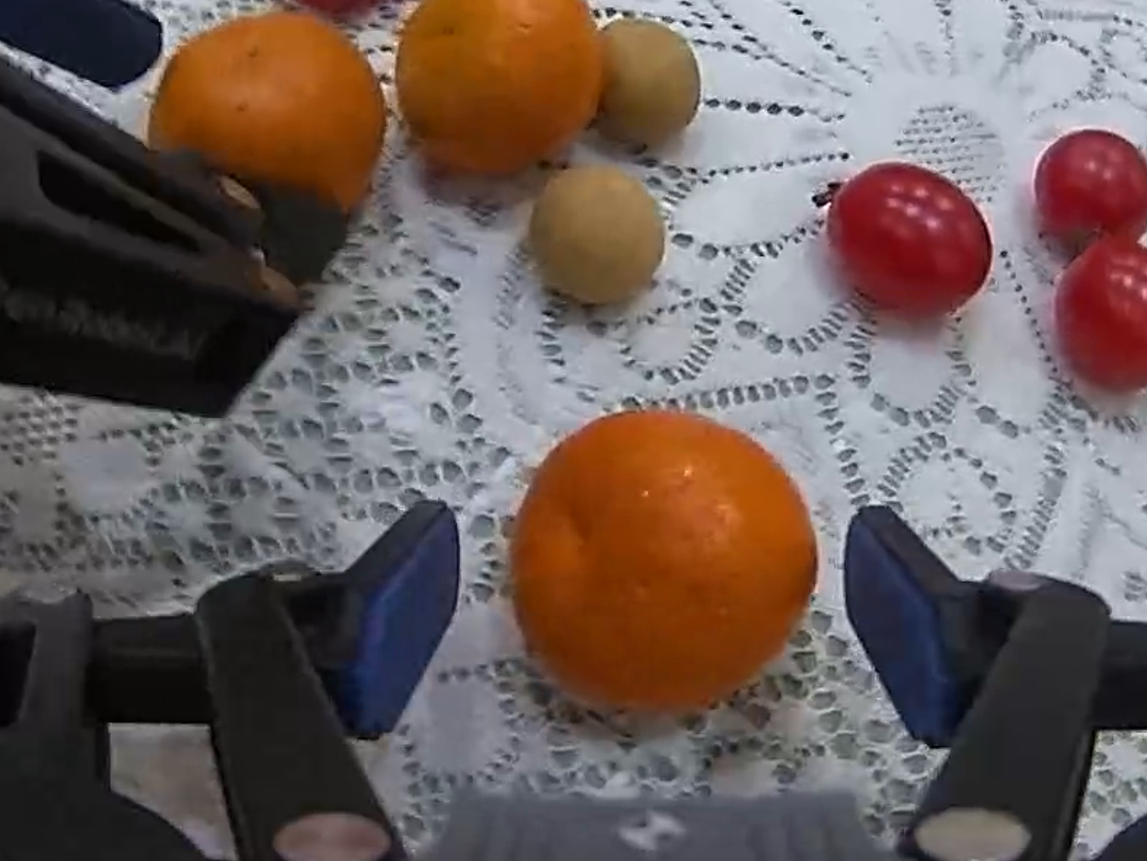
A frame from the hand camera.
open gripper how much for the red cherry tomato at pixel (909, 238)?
Probably around 33 mm.

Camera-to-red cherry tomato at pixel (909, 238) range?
Close to 215 mm.

